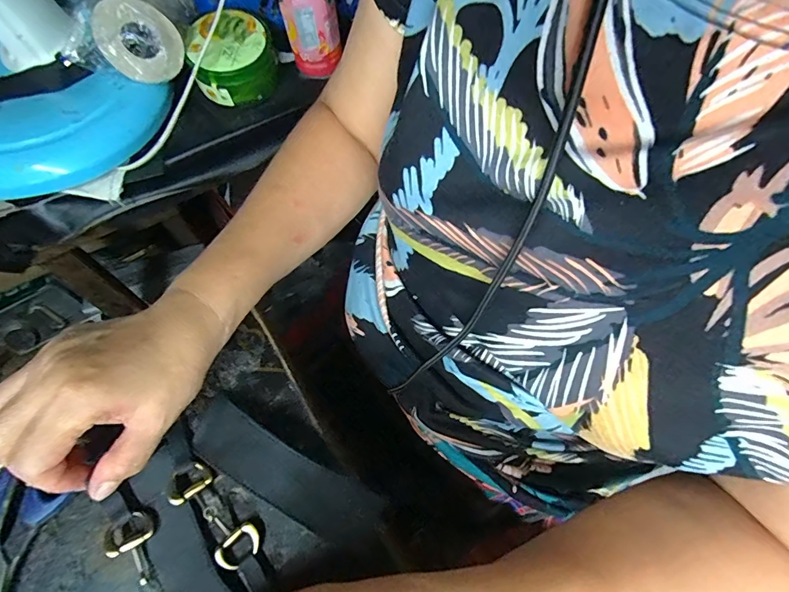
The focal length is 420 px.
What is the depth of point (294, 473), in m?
0.242
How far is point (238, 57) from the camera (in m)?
0.476
